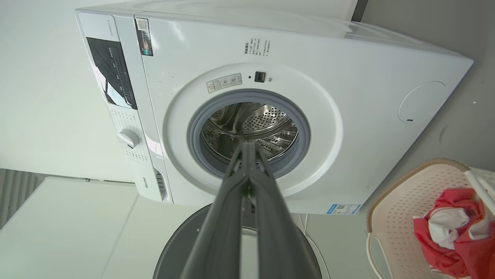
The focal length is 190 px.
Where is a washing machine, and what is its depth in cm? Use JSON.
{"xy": [221, 74], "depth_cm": 41.9}
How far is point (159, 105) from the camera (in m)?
0.451
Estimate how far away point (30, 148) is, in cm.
134.6
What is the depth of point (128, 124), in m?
0.498
